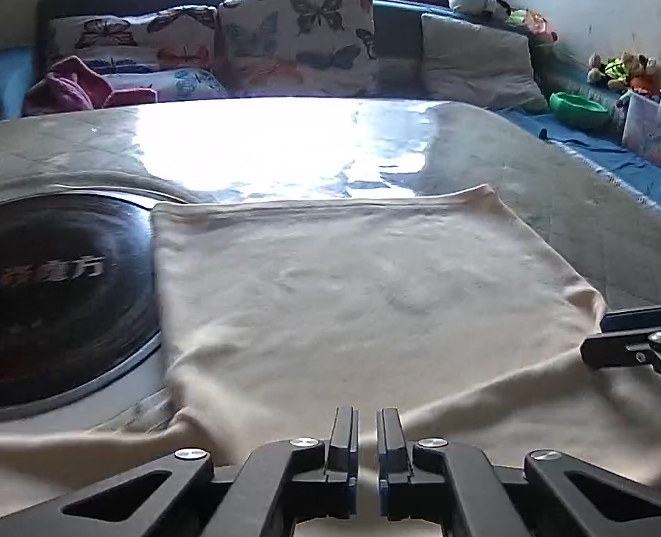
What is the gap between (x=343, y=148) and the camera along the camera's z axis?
0.526 m

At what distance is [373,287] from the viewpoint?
0.317m

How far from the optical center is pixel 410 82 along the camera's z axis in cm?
212.7

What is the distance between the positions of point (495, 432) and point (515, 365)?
0.183 ft

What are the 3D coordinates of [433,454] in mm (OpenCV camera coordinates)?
(23, 42, 112)

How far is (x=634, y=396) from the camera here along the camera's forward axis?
0.834 feet

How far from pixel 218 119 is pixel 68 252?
11.32 inches

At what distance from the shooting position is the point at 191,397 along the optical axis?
213 mm

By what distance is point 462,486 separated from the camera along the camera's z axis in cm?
9.0

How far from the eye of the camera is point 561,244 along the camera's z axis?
1.361 ft

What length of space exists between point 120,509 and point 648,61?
8.267 ft

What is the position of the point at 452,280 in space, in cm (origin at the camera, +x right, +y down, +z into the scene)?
(8.0, 0.7, 33.5)

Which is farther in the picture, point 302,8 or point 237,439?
point 302,8

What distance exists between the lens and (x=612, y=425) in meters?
0.237

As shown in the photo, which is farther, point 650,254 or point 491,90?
point 491,90

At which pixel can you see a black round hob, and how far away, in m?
[13,306], 0.276 m

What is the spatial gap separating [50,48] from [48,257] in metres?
1.599

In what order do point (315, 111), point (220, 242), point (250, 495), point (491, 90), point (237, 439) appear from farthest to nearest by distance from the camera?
point (491, 90)
point (315, 111)
point (220, 242)
point (237, 439)
point (250, 495)
